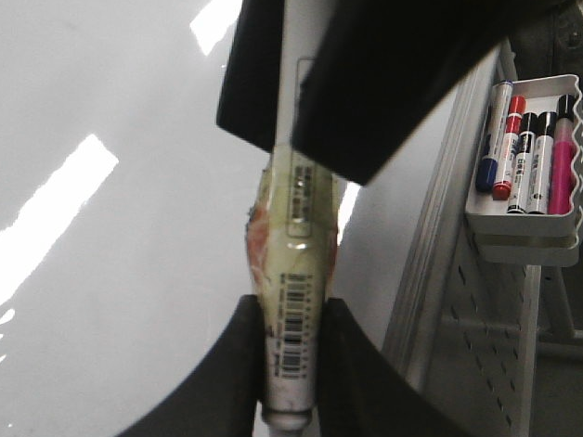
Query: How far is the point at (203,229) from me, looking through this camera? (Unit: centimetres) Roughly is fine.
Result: Approximately 19 cm.
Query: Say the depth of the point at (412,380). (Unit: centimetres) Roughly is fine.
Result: Approximately 18 cm.
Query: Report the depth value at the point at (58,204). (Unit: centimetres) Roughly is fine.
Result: Approximately 18 cm.
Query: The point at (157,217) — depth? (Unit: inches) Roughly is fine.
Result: Approximately 7 in.
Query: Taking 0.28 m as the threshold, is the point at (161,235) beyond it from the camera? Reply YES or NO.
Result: NO.
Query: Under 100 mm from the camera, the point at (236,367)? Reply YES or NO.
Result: YES.
